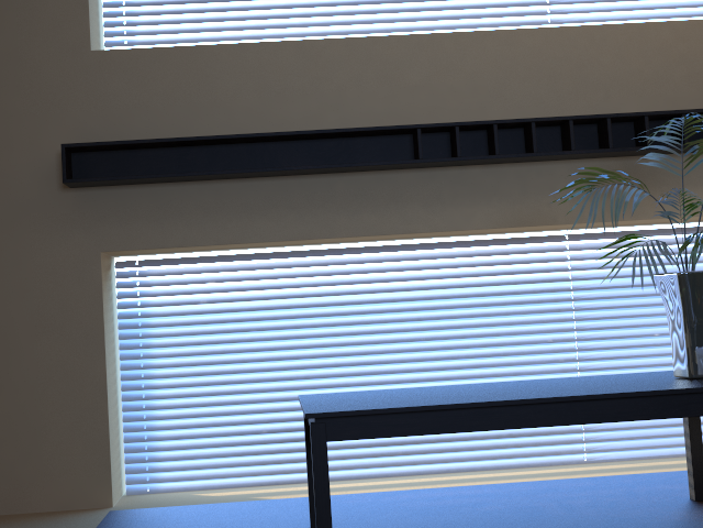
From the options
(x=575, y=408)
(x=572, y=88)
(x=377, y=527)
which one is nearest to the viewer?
(x=575, y=408)

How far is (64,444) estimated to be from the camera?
208 inches

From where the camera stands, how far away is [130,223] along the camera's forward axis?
5.37m

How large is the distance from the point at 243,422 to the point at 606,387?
7.84 ft

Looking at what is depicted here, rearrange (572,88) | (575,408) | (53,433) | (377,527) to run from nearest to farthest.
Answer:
1. (575,408)
2. (377,527)
3. (53,433)
4. (572,88)

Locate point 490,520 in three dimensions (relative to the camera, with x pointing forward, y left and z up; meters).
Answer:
(4.46, -0.63, -1.16)

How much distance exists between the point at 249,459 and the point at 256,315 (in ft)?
2.77

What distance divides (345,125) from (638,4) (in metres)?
2.06

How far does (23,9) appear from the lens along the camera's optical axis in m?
5.39

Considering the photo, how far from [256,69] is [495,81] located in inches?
53.8

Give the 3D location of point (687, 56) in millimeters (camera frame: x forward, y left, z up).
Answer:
(5693, -1931, 1194)

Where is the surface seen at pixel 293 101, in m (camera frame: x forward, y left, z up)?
(5.49, 0.33, 0.92)

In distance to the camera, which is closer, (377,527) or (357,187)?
(377,527)

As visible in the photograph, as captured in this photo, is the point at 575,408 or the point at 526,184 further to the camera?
the point at 526,184

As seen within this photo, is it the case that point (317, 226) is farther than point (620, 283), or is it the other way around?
point (620, 283)

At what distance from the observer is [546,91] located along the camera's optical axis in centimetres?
561

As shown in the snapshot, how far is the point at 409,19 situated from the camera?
5.93 m

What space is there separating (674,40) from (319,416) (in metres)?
3.37

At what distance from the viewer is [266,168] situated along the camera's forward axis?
207 inches

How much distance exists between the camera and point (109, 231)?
17.6ft

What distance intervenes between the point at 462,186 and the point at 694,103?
4.69ft

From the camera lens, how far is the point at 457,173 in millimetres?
5542

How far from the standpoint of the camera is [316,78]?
5506 mm
